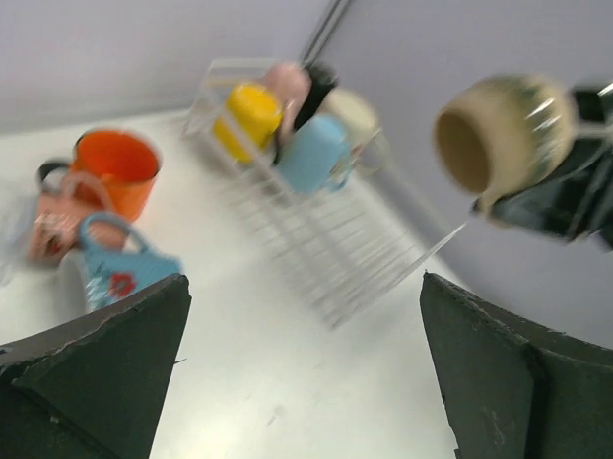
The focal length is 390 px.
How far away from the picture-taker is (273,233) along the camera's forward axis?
23.64 inches

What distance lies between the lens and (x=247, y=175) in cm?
64.9

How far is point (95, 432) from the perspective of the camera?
0.083 metres

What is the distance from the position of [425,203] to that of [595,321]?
0.373 m

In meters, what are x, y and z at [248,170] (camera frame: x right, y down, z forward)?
(-0.096, -0.097, 0.645)

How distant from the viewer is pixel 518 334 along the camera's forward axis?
8.6 cm

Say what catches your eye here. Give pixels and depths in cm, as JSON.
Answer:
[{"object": "blue mug", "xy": [313, 153], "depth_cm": 57.7}, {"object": "light blue cup", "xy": [120, 274], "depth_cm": 35.8}, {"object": "yellow mug", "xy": [248, 116], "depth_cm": 53.7}, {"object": "rack", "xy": [335, 264], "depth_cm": 63.0}, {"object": "upright orange mug", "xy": [116, 168], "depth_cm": 47.9}, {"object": "beige mug", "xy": [498, 136], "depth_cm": 30.1}]

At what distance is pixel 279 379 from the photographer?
18.22 inches

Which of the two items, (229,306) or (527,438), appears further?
(229,306)

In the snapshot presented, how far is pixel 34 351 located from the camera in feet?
0.242

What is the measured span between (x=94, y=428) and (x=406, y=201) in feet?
2.614

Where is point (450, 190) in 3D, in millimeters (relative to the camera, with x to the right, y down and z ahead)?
(288, -78, 770)

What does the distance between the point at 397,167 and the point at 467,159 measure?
18.71 inches

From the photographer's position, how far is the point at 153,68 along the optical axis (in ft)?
1.935

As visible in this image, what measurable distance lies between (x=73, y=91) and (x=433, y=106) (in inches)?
23.67

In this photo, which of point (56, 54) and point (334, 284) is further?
point (334, 284)

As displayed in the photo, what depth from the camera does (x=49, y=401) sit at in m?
0.068
